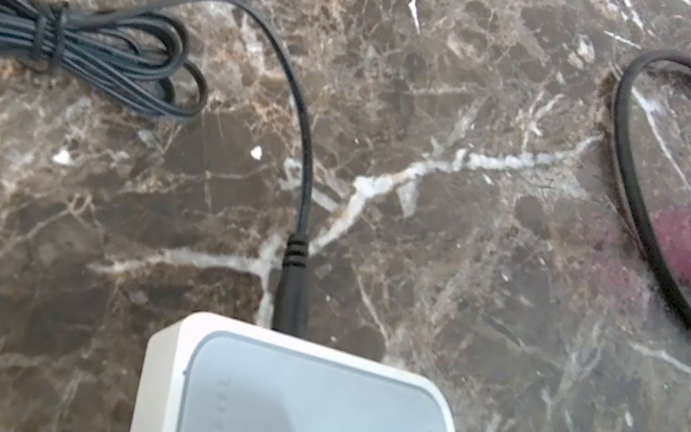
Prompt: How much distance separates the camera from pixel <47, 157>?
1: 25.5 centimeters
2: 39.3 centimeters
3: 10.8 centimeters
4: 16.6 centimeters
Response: 3

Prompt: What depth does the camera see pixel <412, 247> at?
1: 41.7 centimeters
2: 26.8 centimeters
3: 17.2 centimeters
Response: 3

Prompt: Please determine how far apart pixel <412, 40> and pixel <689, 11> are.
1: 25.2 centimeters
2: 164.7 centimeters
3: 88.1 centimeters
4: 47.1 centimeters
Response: 1

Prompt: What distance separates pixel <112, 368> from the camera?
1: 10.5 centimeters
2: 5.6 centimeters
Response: 1

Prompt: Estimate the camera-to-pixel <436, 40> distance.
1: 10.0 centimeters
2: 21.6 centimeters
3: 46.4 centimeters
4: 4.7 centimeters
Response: 2

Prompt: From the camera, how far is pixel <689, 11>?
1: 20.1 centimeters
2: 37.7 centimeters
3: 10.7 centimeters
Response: 2

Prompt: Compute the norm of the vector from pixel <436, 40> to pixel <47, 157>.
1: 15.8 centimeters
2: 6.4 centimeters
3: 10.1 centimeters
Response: 1

